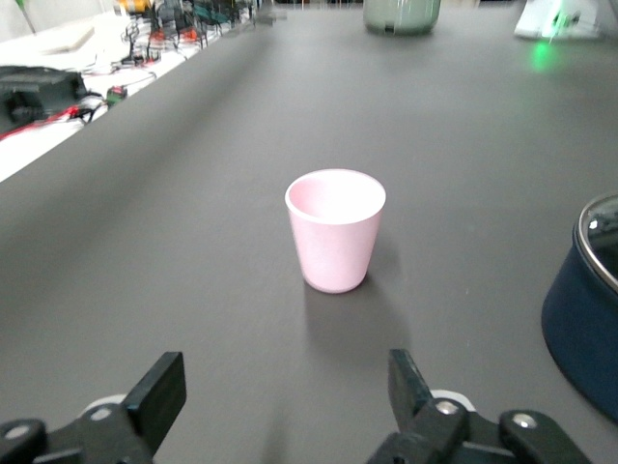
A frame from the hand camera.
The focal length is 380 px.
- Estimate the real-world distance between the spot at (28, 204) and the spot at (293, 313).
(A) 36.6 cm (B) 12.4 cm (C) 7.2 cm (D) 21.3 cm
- A
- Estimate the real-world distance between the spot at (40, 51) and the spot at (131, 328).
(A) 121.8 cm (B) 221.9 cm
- A
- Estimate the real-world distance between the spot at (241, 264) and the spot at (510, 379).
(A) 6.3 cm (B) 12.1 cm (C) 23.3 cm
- C
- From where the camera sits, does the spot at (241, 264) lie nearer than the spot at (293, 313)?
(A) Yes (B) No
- B
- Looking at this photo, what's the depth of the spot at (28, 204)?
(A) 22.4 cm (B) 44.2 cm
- B
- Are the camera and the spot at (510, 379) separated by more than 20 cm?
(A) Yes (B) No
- A
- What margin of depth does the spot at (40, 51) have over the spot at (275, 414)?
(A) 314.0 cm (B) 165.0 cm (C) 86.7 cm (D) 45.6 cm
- C
